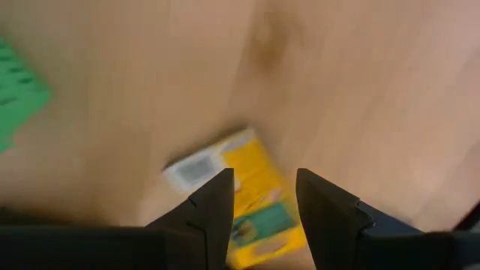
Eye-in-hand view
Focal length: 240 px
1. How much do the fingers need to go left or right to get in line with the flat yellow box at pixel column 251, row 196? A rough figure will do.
Left 3 millimetres.
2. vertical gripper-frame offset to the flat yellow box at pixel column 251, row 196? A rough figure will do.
Down 49 millimetres.
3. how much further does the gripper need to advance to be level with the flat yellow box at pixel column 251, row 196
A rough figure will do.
Approximately 59 millimetres.
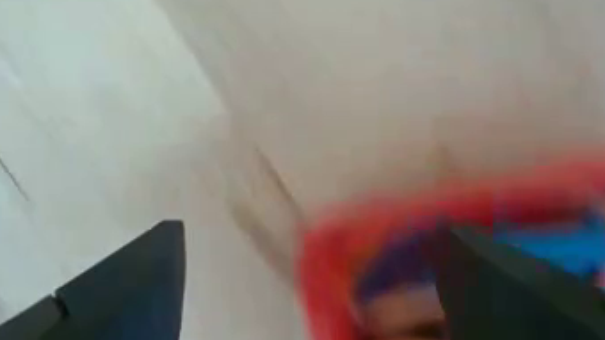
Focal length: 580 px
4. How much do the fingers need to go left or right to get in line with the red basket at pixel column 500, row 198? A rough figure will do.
Right 61 millimetres.
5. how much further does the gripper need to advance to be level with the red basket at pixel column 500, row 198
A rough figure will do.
Approximately 63 millimetres.
